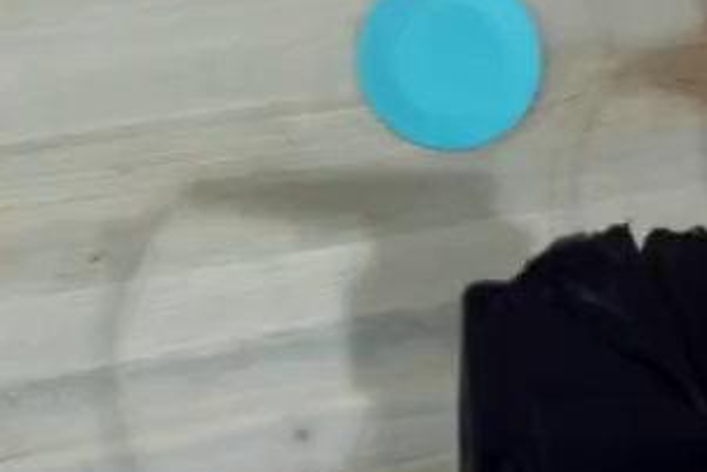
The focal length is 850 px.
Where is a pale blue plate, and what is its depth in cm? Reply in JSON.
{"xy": [447, 45], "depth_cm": 53.8}
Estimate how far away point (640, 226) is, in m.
0.55
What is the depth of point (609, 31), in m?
0.56
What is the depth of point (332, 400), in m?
0.52
